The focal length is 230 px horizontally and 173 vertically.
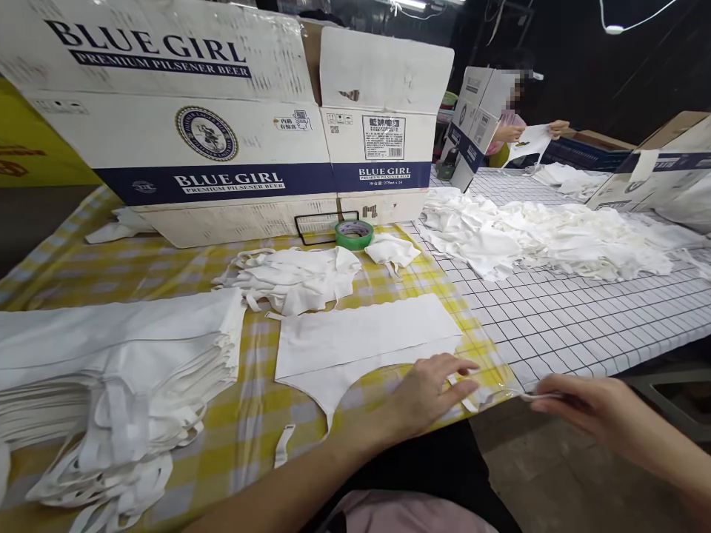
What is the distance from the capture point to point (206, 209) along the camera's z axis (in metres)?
0.550

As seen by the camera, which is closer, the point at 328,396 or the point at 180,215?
the point at 328,396

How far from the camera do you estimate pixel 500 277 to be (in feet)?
1.754

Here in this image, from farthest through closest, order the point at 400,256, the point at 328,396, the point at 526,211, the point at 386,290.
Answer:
the point at 526,211
the point at 400,256
the point at 386,290
the point at 328,396

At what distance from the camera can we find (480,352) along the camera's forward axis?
39.8 cm

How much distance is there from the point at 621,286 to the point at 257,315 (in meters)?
0.918

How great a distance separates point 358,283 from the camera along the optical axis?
21.09 inches

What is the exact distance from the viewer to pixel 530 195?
93.6cm

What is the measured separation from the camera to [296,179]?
522mm

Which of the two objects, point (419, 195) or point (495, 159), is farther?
point (495, 159)

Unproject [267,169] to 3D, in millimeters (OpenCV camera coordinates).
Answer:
(-162, -254, 501)

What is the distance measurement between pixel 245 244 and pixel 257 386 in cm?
40.9

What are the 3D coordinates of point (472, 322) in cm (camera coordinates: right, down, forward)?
(24.0, 15.5, 44.0)

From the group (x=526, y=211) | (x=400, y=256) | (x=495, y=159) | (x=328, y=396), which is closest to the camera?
(x=328, y=396)

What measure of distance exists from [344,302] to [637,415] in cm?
42.9

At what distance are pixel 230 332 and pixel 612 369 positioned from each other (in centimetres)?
68.9

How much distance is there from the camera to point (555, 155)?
1576mm

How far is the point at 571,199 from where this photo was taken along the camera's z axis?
90.4cm

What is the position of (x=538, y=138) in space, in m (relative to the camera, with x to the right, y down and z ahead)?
(0.860, -0.815, 0.917)

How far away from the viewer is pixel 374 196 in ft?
1.910

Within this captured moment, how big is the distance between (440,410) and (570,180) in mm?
1484

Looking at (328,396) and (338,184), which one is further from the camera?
(338,184)

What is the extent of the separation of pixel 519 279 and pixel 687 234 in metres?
0.943
